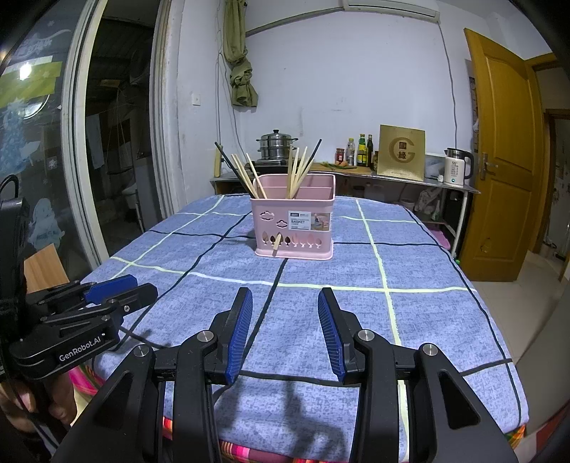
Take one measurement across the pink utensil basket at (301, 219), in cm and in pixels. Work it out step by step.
True size ≈ 13.8 cm
Edges: (252, 214), (331, 217)
Apparent size = √((331 - 252)² + (217 - 214)²) = 79 px
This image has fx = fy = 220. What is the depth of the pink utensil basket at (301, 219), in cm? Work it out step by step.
Distance = focal length × true size / apparent size = 220 × 13.8 / 79 = 38.4 cm
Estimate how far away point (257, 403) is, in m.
0.16
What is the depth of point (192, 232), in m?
0.53
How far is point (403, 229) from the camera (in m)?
0.49
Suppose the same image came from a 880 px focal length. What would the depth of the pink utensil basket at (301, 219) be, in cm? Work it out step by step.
Distance = focal length × true size / apparent size = 880 × 13.8 / 79 = 153.7 cm
